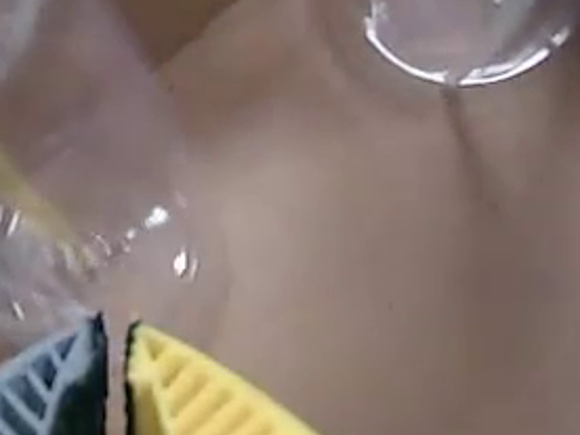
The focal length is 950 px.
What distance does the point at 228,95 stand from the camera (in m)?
0.173

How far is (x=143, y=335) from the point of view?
0.419ft

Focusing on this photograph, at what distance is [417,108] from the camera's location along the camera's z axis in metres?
0.168

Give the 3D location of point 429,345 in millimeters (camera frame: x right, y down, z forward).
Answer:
(22, 20, 155)

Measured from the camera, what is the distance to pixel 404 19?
0.167 m

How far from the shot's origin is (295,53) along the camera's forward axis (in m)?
0.174

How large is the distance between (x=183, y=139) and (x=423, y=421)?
0.064m

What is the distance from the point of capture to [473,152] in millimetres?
164

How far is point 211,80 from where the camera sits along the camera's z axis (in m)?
0.175

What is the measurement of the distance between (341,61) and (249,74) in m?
0.017

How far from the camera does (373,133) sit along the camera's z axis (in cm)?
16.7

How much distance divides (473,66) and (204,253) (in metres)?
0.056

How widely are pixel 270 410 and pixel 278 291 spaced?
0.048 metres

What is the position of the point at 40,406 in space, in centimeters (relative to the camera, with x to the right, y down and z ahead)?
(-2.9, 2.2, 11.0)

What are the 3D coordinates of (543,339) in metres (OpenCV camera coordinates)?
(0.039, 0.019, 0.154)

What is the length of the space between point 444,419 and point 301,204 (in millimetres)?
42

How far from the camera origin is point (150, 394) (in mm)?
118
